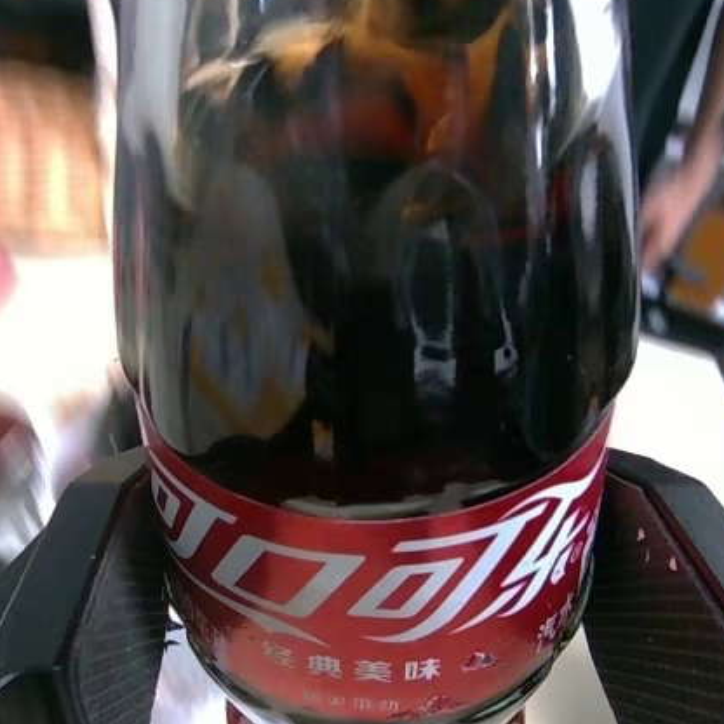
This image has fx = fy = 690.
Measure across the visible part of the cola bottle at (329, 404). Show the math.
True size ≈ 4.5 cm
Edge pixels: (138, 404), (611, 404)
Size in pixels = 611 − 138 = 473 px
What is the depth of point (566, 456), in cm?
6.2
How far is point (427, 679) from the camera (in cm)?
6.7
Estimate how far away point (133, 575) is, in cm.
7.3
